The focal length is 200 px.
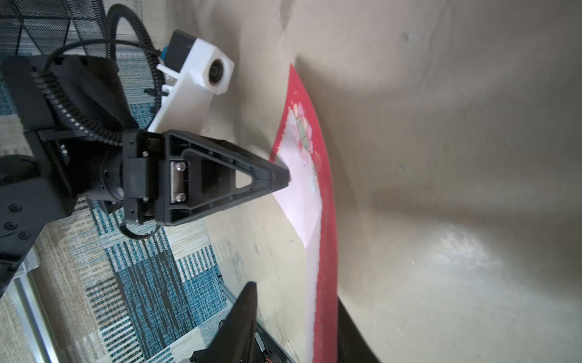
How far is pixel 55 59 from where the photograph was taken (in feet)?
0.513

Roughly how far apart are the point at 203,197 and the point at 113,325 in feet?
2.168

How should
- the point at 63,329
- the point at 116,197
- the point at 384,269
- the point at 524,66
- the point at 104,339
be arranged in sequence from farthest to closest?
the point at 104,339
the point at 63,329
the point at 116,197
the point at 384,269
the point at 524,66

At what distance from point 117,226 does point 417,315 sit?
0.716m

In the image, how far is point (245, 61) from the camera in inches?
7.33

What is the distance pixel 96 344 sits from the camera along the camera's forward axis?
52.7 centimetres

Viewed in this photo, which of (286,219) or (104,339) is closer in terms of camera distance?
(286,219)

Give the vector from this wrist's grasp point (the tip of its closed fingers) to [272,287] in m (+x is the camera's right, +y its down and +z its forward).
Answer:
(-0.021, 0.099, 0.207)

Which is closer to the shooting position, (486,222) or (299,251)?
(486,222)

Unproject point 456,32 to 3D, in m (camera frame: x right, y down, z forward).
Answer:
(0.060, -0.049, 0.074)

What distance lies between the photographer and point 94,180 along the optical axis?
0.179m

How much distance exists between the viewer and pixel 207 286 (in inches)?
26.73

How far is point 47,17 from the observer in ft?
1.510

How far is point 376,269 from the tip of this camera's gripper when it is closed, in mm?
71

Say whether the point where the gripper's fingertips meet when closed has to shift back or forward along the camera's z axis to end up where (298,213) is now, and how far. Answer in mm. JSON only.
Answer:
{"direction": "forward", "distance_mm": 88}

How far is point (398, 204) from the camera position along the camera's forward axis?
109mm

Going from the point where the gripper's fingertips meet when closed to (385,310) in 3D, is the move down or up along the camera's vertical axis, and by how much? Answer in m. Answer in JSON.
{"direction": "down", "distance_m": 0.033}

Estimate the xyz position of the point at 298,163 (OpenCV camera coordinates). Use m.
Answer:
(0.008, -0.011, 0.160)

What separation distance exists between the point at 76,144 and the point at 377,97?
0.236 m

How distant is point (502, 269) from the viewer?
8.3 cm

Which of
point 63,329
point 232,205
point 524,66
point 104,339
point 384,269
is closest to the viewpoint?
point 524,66

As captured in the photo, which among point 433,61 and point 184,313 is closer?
point 433,61

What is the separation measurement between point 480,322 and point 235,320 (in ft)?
0.364

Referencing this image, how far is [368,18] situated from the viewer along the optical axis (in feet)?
0.310

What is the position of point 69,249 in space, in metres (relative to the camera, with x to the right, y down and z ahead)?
(-0.552, 0.168, 0.517)

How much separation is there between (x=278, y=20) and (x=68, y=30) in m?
0.682
